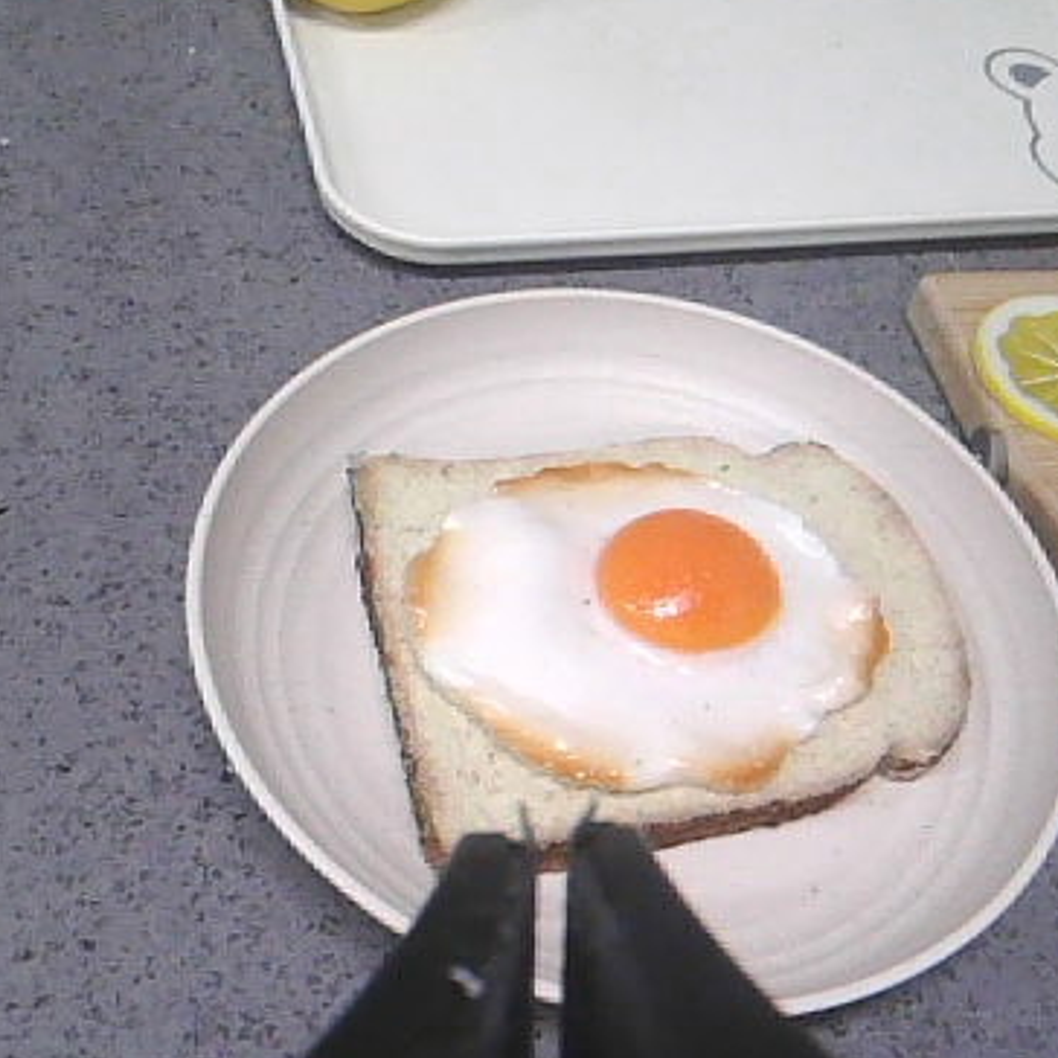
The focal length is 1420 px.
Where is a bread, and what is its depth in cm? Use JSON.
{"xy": [469, 783], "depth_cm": 28.8}
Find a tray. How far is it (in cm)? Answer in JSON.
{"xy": [574, 103], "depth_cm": 48.1}
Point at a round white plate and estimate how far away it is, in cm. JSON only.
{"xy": [838, 902], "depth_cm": 29.8}
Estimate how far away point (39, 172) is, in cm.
41.3
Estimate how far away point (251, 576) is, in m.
0.317
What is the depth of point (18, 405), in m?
0.356
